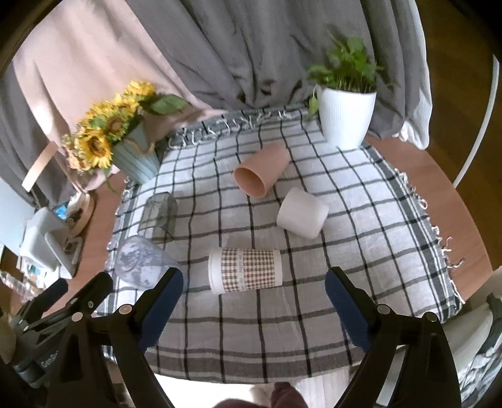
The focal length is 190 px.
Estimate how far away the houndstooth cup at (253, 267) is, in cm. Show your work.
True size ≈ 9.5 cm
Opposite edges: (207, 272), (282, 265)
Size in the image = √((282 − 207)² + (272 − 265)²) = 75 px
Distance = focal length × true size ÷ size in the image = 190 × 9.5 ÷ 75 = 24.1 cm
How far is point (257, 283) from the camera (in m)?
0.239
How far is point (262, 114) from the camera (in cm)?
50.4
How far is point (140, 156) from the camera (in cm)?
42.1
